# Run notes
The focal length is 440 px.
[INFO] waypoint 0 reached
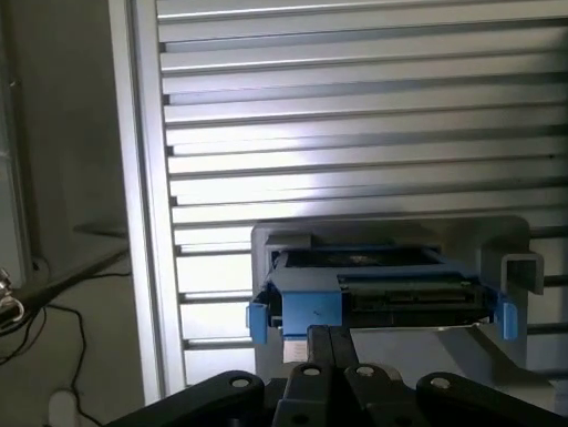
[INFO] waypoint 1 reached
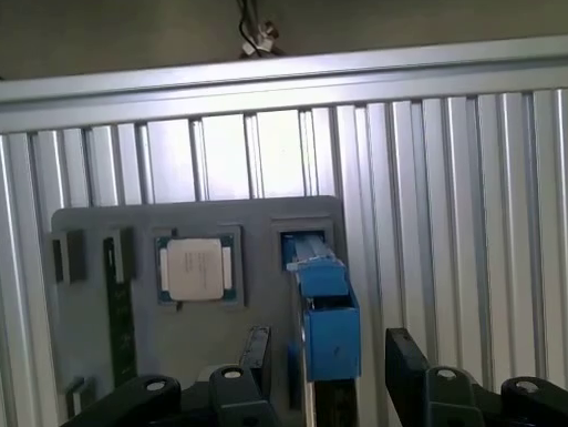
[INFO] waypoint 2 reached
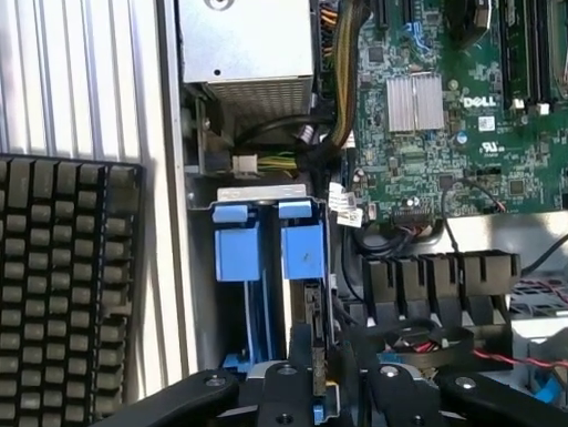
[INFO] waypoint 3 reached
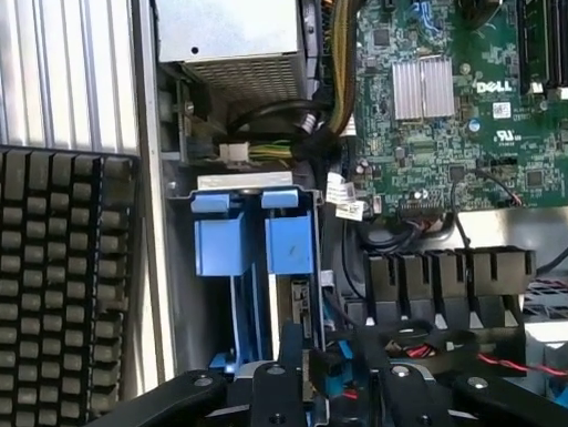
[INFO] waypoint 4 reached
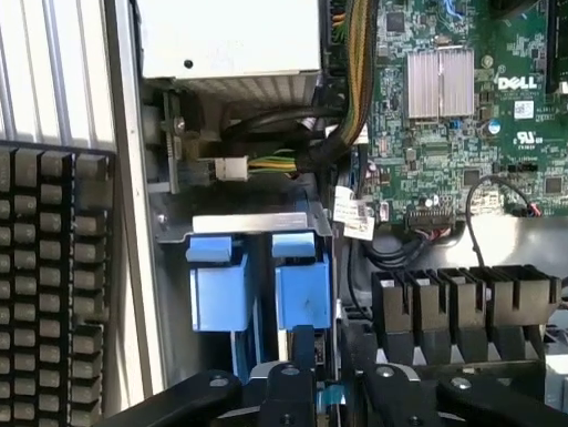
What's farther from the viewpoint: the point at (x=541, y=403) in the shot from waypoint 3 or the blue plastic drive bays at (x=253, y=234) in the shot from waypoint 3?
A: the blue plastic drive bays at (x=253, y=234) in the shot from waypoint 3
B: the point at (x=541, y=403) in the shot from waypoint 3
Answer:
A
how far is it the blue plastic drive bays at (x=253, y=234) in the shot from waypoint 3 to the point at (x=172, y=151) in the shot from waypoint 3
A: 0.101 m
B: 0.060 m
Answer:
B
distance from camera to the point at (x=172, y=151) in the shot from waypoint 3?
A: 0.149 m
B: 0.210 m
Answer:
B
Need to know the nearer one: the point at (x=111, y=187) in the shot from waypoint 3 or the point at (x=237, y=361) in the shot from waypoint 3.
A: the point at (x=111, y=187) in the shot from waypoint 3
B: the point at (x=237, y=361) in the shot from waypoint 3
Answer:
B
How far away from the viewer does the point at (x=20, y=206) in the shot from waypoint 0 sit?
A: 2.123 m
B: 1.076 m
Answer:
B
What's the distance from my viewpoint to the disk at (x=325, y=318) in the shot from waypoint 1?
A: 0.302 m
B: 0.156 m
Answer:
B
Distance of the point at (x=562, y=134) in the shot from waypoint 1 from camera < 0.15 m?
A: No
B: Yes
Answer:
A
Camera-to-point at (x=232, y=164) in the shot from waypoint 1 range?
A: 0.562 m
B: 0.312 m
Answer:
B
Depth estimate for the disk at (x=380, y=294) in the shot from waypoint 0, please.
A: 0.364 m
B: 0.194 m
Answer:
B
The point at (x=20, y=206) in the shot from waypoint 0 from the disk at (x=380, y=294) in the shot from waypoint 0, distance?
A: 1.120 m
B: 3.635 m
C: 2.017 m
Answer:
A
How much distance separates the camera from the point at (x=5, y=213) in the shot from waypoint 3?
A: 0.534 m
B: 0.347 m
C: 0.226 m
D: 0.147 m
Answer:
B
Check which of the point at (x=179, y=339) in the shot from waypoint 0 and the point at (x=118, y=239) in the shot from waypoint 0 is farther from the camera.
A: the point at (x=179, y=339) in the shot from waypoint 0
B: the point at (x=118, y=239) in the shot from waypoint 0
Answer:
B
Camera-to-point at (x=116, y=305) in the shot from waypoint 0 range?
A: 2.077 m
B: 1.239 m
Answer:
B
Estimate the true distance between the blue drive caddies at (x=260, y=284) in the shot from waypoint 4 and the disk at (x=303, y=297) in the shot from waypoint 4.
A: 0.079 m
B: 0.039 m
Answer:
B
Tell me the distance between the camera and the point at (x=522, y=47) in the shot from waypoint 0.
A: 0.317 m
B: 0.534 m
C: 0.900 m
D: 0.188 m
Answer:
A
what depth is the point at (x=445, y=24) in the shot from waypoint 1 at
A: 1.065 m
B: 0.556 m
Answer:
A
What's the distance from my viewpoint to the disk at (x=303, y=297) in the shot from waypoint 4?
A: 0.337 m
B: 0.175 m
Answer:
B
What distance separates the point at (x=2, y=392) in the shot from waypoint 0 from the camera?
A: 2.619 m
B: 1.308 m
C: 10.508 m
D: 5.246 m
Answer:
B
